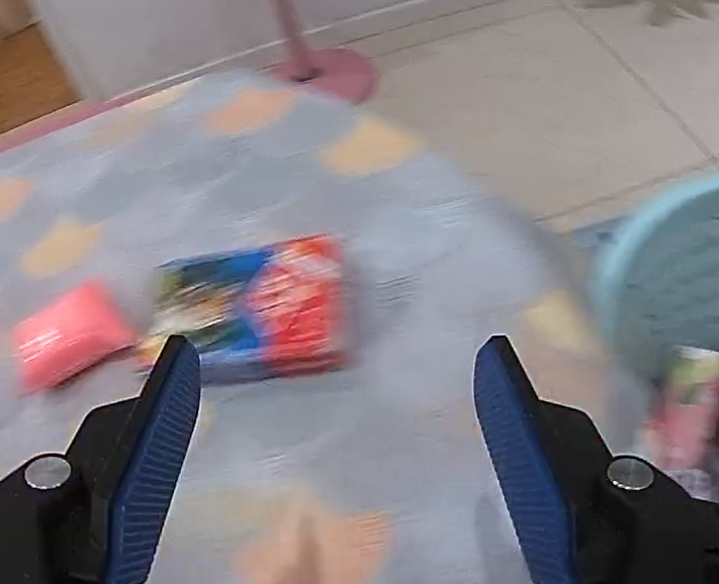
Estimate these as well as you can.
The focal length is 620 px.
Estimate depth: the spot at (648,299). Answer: 16.1 inches
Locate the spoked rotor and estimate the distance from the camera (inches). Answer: I'd need a view that shows the spoked rotor, and this one doesn't.
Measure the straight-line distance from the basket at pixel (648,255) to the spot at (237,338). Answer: 10.7 inches
